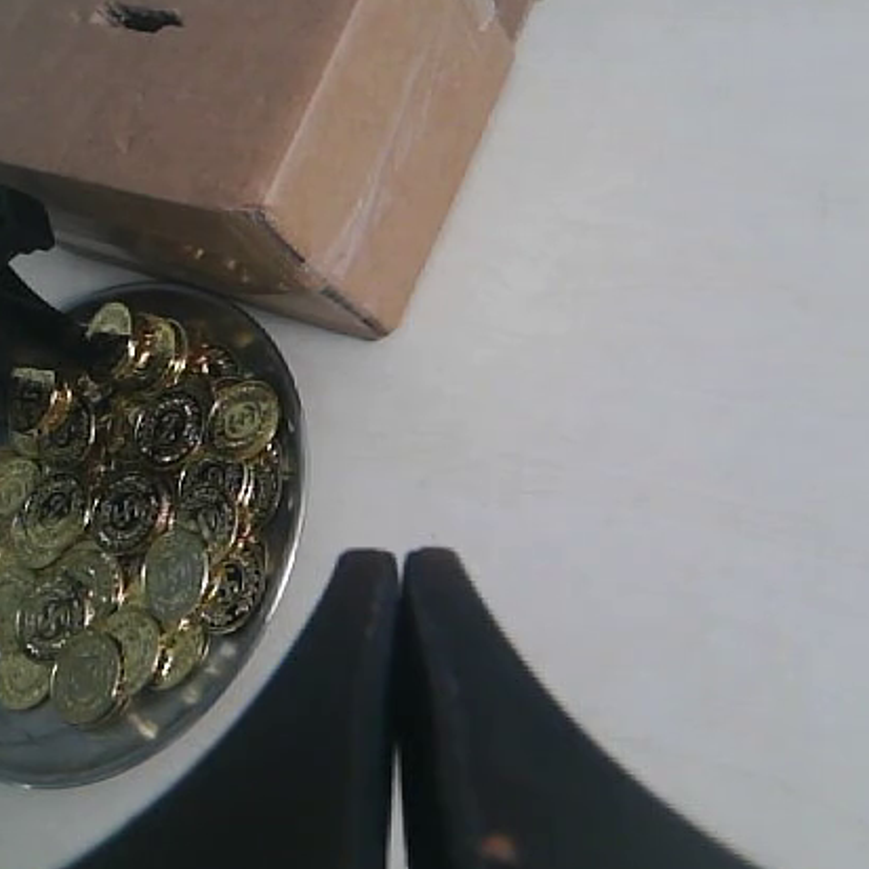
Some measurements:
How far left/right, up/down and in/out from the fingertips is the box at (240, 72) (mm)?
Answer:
left 49, up 34 and forward 260
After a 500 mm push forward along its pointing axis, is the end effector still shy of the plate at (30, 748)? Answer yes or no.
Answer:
No
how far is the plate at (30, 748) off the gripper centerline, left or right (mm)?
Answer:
left 138
